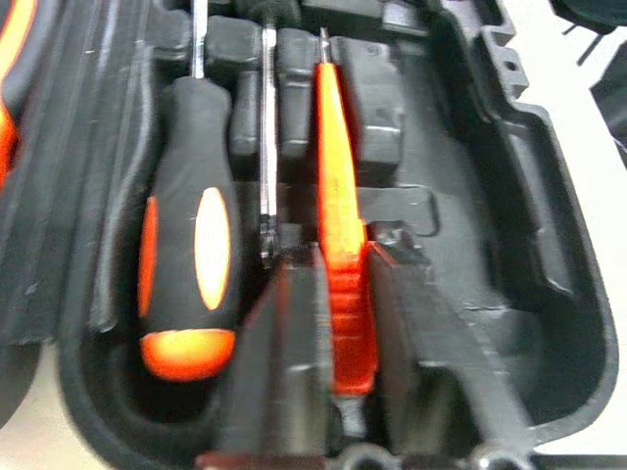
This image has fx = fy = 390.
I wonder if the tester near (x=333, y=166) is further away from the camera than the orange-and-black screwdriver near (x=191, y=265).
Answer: Yes
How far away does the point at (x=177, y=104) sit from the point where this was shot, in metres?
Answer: 0.113 metres
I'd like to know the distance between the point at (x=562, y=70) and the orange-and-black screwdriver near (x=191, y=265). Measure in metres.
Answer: 0.191 metres
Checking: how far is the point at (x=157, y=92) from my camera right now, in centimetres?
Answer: 11.8 centimetres
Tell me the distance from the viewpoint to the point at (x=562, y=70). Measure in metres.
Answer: 0.179 metres
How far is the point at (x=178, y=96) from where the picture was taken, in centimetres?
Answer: 11.5 centimetres
